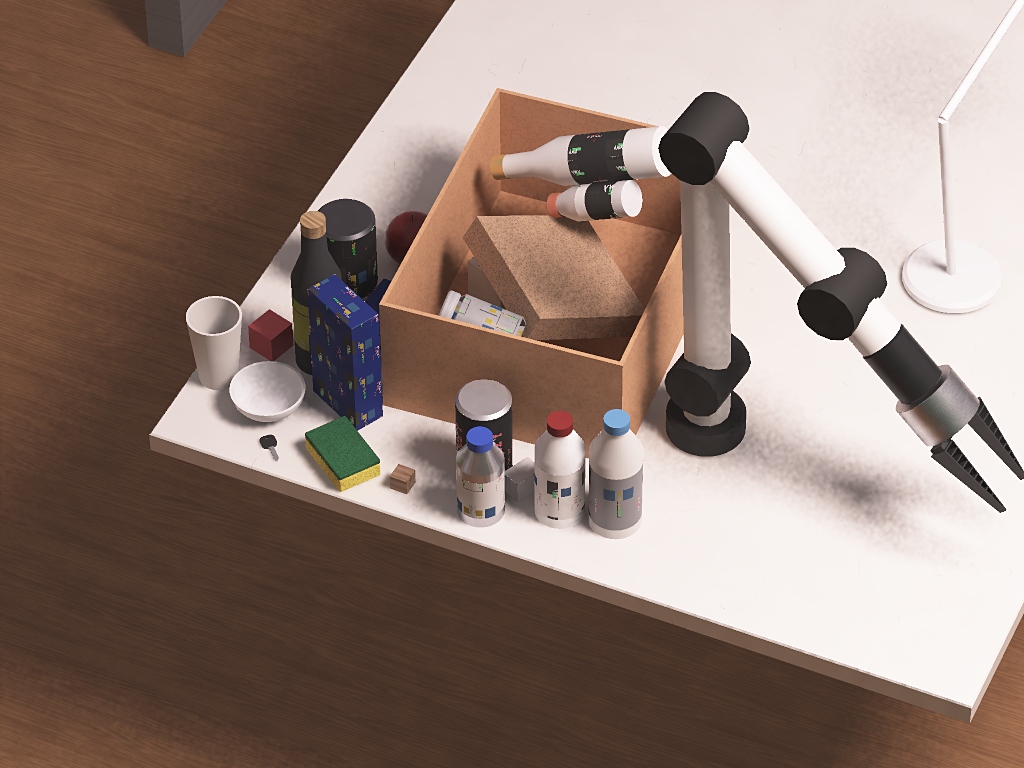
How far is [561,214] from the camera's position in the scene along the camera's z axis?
16.932 ft

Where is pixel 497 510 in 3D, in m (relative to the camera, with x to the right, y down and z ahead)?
(-0.017, 0.147, 4.960)

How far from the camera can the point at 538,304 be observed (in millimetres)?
5036

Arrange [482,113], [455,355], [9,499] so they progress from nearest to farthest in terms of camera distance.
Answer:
[455,355], [482,113], [9,499]

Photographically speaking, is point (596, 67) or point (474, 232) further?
point (596, 67)

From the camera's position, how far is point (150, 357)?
6011mm

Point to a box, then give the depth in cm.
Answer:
(554, 276), 509.1 cm

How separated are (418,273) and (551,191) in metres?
0.306

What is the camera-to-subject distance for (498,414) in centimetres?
493.0

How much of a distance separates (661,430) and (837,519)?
0.811ft

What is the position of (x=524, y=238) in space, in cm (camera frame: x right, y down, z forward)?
(1.5, -17.4, 511.6)

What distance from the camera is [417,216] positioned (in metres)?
5.242

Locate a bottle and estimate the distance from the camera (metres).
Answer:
[559,473], 4.900 metres

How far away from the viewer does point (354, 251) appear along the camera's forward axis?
5168 millimetres

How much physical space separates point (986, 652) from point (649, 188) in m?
0.787

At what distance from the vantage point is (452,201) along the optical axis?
5.160m

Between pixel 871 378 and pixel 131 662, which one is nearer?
pixel 871 378

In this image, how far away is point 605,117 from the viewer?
5.211 m

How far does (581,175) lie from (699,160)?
0.419 metres
